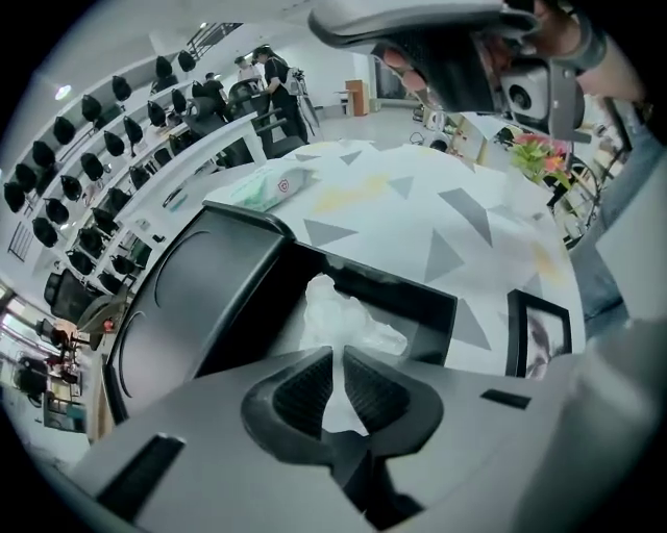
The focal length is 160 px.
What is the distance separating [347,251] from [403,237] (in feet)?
0.23

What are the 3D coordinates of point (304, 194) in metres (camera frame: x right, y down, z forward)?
(-0.053, -0.128, 0.251)

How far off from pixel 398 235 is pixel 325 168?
0.22 m

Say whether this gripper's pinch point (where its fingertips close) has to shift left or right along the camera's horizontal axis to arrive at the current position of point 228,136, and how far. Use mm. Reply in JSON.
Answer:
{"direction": "left", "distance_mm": 396}

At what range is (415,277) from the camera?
152mm

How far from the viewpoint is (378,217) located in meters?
0.20

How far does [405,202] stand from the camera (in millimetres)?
209

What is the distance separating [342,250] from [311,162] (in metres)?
0.27

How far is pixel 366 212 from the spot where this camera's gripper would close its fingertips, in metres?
0.17

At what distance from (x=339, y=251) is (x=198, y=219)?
0.564 ft

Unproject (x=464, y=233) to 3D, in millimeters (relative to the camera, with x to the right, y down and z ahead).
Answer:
(165, -45, 168)

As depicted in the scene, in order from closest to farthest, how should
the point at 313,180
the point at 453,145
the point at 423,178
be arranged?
the point at 423,178, the point at 313,180, the point at 453,145

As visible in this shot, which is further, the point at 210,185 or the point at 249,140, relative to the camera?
the point at 210,185

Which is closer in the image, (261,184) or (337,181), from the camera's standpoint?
(261,184)

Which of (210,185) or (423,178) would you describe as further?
(210,185)

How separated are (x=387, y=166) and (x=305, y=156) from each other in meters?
0.20

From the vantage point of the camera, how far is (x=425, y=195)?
0.693 feet

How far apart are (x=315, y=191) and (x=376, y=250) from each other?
15.8 centimetres

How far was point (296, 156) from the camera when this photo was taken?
13.59 inches

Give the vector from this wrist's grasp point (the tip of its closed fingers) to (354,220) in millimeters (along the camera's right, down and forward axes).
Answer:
(17, -118, 94)

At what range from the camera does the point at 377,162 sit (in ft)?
0.90

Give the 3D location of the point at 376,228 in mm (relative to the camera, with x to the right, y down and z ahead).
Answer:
(51, -51, 192)

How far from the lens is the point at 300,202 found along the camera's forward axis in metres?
0.24

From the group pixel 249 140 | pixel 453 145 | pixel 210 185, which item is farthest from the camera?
pixel 453 145

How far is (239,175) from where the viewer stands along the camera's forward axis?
59.1 cm

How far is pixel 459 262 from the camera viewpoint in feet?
0.50
